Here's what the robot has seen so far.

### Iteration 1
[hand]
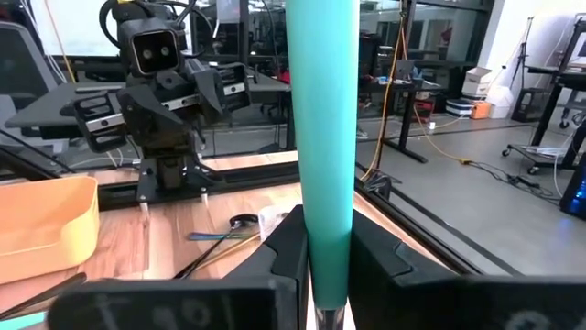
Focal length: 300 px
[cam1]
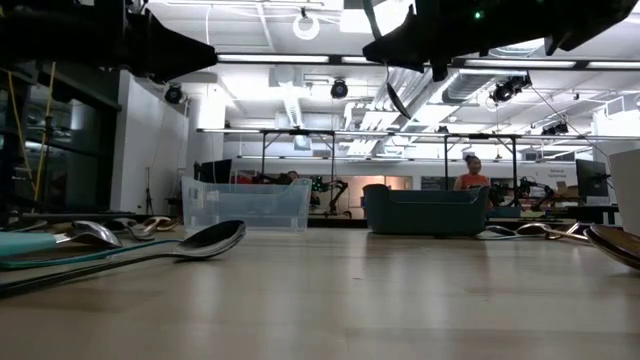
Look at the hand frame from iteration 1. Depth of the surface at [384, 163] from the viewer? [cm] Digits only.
298

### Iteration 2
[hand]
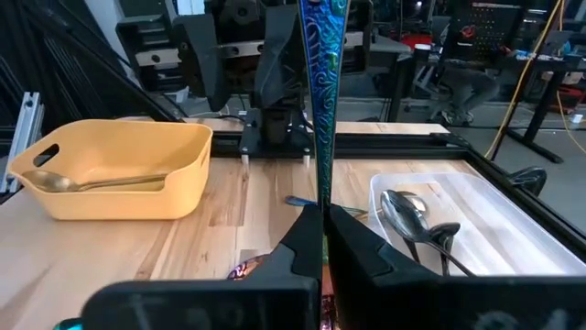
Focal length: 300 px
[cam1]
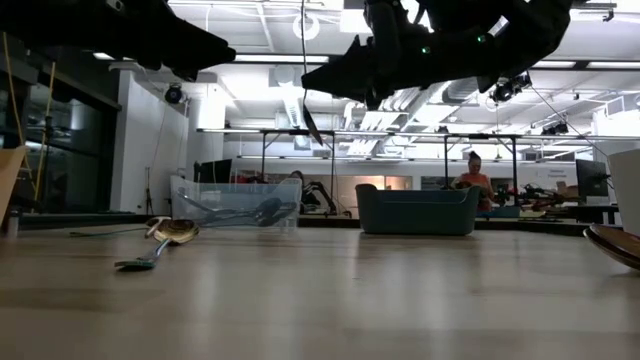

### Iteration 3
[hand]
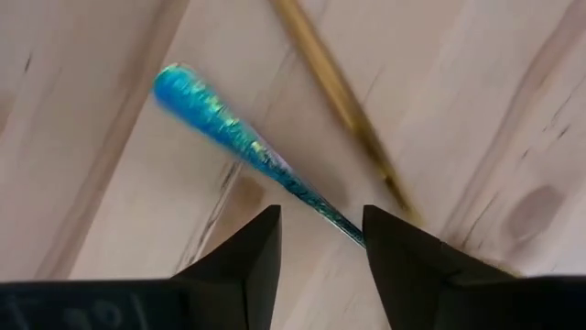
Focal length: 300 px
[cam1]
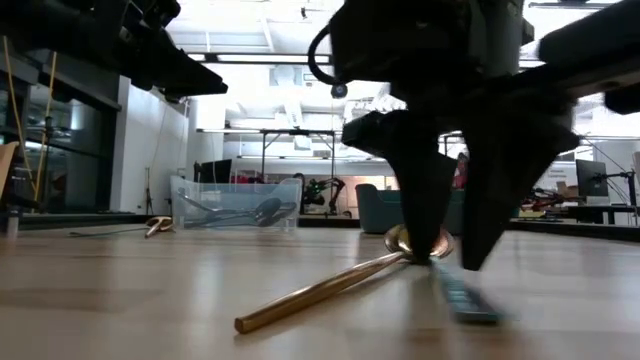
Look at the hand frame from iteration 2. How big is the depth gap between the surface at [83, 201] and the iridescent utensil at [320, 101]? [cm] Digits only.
27
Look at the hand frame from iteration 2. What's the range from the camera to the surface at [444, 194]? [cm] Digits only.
46
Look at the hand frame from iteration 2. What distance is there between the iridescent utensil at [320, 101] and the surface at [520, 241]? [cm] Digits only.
42
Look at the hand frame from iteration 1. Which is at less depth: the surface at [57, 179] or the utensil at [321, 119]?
utensil at [321, 119]
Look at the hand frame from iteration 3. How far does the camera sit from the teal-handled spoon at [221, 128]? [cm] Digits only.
11
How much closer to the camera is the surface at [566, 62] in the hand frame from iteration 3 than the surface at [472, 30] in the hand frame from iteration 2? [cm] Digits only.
177
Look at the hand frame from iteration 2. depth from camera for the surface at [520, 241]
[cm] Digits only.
37
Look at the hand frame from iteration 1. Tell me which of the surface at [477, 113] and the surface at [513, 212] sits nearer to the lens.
surface at [513, 212]
